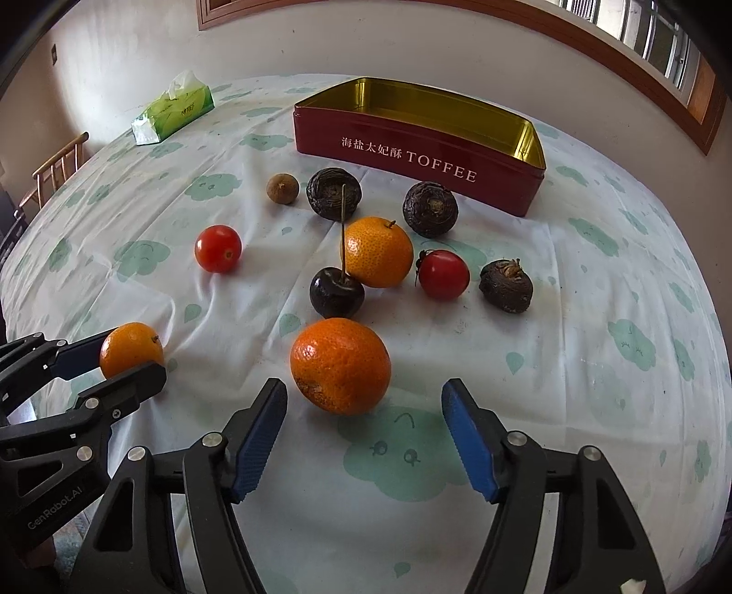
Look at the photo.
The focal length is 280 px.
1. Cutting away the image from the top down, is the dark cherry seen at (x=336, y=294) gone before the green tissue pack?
no
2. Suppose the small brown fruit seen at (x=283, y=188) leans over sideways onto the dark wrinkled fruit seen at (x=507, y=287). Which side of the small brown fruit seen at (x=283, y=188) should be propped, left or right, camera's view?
right
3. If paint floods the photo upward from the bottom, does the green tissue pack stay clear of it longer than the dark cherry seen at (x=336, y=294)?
yes
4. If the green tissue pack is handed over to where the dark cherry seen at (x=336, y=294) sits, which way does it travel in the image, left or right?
right
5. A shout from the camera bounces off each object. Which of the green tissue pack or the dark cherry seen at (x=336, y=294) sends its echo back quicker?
the dark cherry
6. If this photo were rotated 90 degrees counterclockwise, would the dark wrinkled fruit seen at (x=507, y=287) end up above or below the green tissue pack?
above
